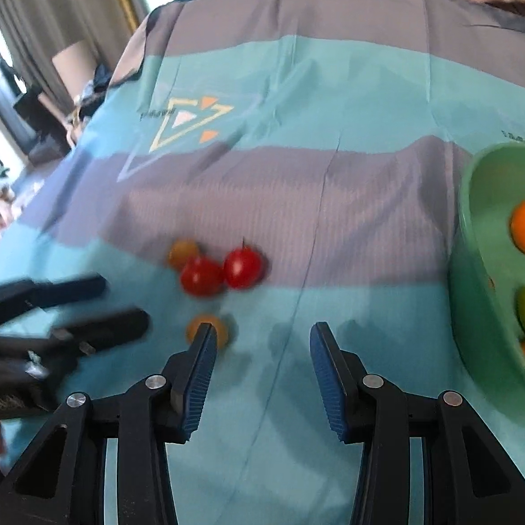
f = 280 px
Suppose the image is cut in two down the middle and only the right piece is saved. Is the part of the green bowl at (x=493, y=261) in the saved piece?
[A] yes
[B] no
[A]

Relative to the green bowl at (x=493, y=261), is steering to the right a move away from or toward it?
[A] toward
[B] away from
[A]

